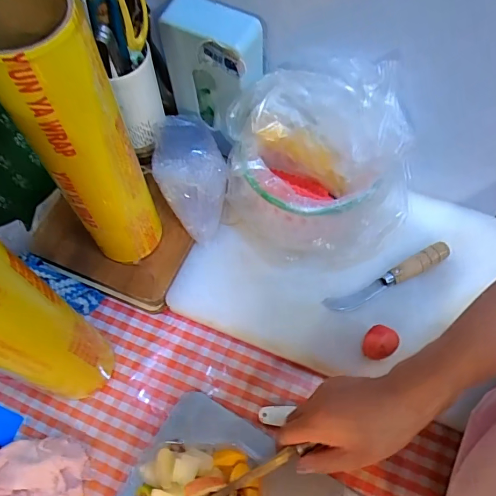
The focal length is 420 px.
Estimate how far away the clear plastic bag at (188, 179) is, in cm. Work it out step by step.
Edges: (163, 122), (217, 230)
Real size parallel to the image plane ≈ 16.9 cm
Size in the image = √((217 - 163)² + (230 - 122)²) = 121 px
Depth = focal length · real size / size in the image = 420 · 16.9 / 121 = 58.7 cm
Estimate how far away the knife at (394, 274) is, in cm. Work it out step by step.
Edges: (330, 309), (449, 247)
Real size parallel to the image plane ≈ 17.8 cm
Size in the image = √((449 - 330)² + (309 - 247)²) = 134 px
Depth = focal length · real size / size in the image = 420 · 17.8 / 134 = 55.8 cm
